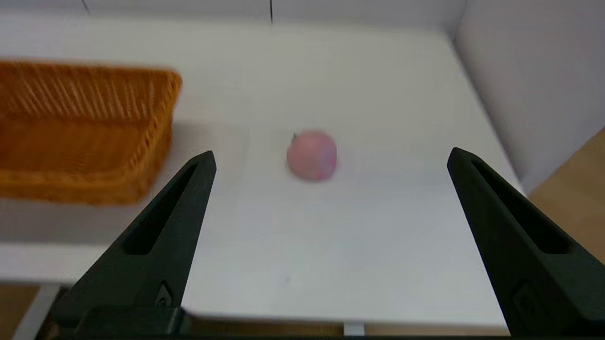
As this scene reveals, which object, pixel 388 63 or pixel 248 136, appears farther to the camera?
pixel 388 63

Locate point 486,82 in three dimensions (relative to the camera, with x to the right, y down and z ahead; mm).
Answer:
(310, -149, 514)

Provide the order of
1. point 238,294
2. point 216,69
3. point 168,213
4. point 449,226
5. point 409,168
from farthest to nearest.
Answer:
point 216,69, point 409,168, point 449,226, point 238,294, point 168,213

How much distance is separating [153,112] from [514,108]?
0.523m

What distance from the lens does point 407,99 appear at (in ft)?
1.656

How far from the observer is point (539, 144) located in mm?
394

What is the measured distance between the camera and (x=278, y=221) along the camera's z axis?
0.357 m

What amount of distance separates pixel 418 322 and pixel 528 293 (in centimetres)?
24.7

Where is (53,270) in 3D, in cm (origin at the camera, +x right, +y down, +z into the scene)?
(-26.0, 10.5, 31.5)

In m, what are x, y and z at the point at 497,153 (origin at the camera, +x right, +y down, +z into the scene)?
(0.275, -0.023, 0.430)

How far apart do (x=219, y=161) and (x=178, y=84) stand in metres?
0.114

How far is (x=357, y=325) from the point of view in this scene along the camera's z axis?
287 mm

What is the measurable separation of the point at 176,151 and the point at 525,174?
0.484m

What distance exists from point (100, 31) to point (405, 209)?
0.709 metres

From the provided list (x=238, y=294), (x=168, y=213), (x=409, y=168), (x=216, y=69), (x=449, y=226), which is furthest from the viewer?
(x=216, y=69)

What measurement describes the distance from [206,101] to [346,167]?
0.256 m

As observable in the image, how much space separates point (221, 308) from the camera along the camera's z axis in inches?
11.57

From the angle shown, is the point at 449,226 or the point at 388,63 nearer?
the point at 449,226

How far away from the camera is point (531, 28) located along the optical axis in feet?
1.355

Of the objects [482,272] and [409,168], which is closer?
[482,272]

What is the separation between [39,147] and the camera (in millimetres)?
422

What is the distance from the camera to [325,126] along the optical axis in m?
0.461

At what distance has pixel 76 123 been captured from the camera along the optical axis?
45.0 cm
